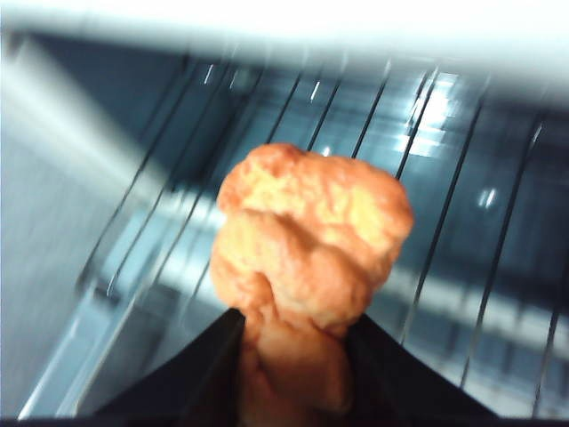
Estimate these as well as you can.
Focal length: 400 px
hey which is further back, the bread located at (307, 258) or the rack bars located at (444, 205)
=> Depth comparison of the bread located at (307, 258) and the rack bars located at (444, 205): the farther is the rack bars.
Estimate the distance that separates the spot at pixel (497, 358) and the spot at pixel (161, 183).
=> The spot at pixel (161, 183) lies at a distance from the spot at pixel (497, 358) of about 21.1cm.
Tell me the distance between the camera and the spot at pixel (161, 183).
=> Measured from the camera, the spot at pixel (161, 183) is 24.8cm away.
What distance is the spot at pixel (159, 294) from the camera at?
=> From the lens, the spot at pixel (159, 294) is about 27.4cm away.
